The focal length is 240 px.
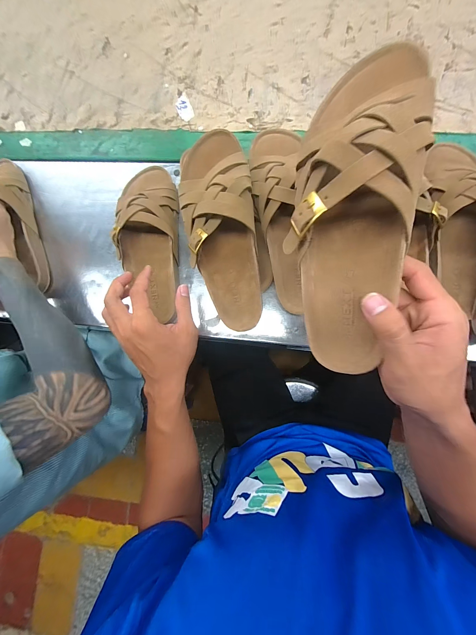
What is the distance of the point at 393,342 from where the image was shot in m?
0.186

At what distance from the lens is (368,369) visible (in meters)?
0.214

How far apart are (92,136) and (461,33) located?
26.19 inches

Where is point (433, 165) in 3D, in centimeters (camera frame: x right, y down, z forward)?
(29.2, -22.7, 35.7)

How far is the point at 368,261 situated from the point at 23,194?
561 millimetres

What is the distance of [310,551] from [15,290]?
1.529 feet

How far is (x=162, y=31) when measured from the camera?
45.7 cm

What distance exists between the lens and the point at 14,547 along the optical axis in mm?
1251

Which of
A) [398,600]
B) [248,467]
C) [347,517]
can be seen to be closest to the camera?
[398,600]

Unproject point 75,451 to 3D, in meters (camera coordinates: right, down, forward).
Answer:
(-0.278, 0.229, 0.409)

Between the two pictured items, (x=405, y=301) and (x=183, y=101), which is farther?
(x=183, y=101)

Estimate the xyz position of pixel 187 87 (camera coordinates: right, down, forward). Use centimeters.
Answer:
(-9.2, -42.2, 43.9)

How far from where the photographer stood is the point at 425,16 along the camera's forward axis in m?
0.407

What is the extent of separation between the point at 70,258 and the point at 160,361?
0.291 metres

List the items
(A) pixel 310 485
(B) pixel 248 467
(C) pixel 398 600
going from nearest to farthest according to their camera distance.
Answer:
(C) pixel 398 600, (A) pixel 310 485, (B) pixel 248 467

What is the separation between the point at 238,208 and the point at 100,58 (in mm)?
488

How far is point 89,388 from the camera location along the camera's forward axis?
1.119 ft

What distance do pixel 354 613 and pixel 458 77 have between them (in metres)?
0.701

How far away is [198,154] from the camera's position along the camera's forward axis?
1.066 ft

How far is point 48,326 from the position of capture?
0.340m

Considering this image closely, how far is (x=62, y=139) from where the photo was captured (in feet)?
1.483

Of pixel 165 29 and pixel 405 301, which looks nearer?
pixel 405 301

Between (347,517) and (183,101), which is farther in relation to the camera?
(183,101)
